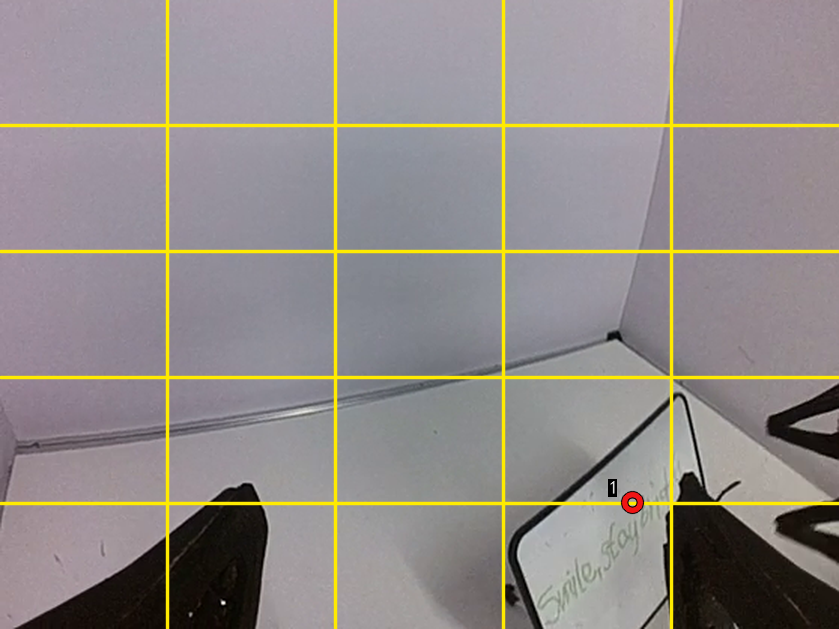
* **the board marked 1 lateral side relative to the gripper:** Right.
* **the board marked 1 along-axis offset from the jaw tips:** 0.230 m.
